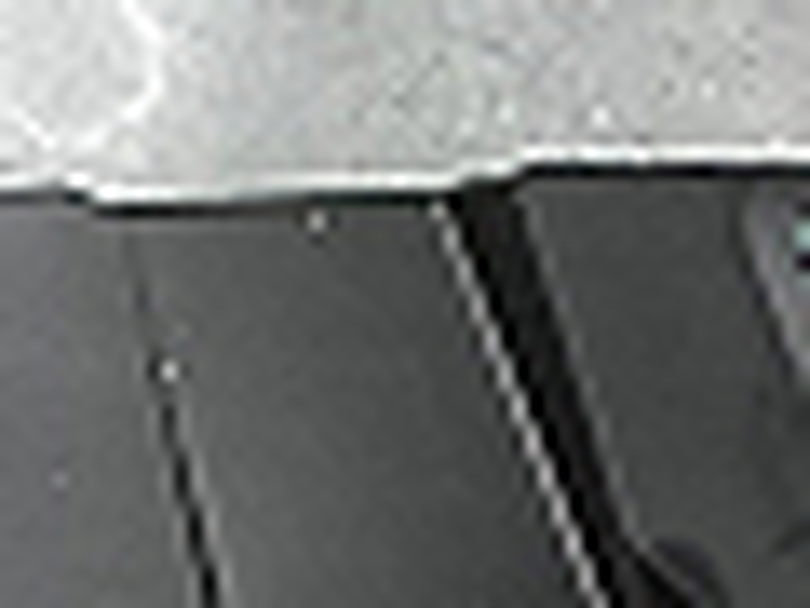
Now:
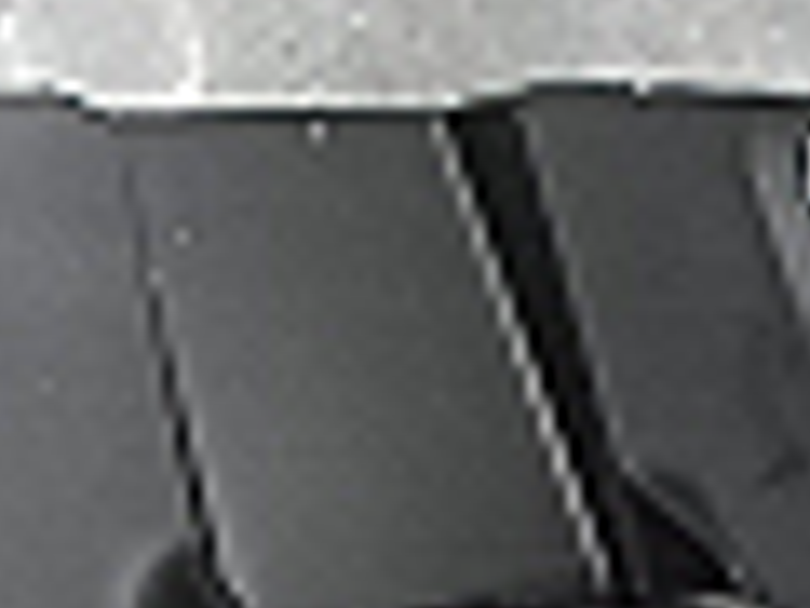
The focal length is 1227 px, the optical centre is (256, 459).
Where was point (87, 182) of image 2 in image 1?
[97, 277]
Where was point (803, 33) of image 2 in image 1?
[797, 97]
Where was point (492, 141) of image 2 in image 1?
[492, 221]
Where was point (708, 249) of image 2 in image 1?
[710, 323]
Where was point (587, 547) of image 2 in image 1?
out of view
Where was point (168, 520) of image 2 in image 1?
out of view
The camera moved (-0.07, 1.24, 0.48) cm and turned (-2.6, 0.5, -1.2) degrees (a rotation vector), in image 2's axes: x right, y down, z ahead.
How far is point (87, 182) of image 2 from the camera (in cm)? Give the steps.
Match in image 1: (97, 277)
Lens distortion: small
Without the rotation = (97, 277) rotated by (2.6, -0.5, 1.2) degrees = (89, 216)
Disparity in y = 216 - 182 = 34 px
Pixels from centre = 216 - 459 = -243 px
Depth = (focal length · move down - pixels from centre · move ahead) / disparity = (1227 · 1.24 - (-243) · 0.48) / 34 = (1521.48 - (-116.64)) / 34 = 1638.12 / 34 = 48.2 cm
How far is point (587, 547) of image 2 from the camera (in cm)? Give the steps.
Match in image 1: out of view, so can't triangulate
Depth by eye ≈ 52.8 cm
